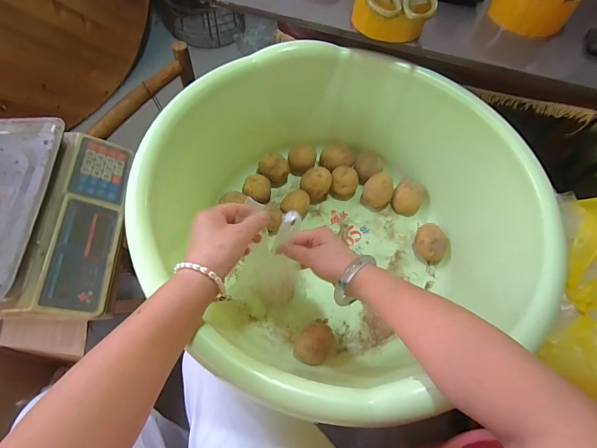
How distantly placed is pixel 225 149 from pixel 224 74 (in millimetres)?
133

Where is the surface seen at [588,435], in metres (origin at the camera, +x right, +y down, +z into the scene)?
(0.187, 0.136, 0.215)

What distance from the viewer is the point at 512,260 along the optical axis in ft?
1.587

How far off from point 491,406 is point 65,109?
1.464 meters

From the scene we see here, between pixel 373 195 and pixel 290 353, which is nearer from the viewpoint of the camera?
pixel 290 353

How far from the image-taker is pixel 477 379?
0.273 meters

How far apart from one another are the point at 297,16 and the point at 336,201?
351 mm

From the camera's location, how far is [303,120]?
68.6 centimetres

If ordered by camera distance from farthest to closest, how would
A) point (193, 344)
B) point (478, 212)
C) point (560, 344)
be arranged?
point (478, 212), point (560, 344), point (193, 344)

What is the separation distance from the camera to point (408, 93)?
0.622 m

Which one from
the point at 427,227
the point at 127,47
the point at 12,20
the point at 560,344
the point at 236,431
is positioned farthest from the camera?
the point at 127,47

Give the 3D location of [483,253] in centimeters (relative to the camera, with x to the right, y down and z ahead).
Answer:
(30.4, 4.9, 54.9)

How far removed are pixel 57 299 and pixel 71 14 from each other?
1.078 meters

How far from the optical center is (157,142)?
1.534 ft

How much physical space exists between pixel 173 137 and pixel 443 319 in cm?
42.5

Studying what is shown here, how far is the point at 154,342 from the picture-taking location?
277 millimetres

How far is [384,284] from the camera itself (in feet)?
1.189

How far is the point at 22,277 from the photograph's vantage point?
19.92 inches

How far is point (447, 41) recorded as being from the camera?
722mm

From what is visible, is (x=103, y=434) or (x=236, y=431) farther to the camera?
(x=236, y=431)

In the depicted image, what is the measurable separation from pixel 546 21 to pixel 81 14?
4.431ft

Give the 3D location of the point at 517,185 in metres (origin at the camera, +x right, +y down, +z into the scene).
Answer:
(0.330, -0.058, 0.503)
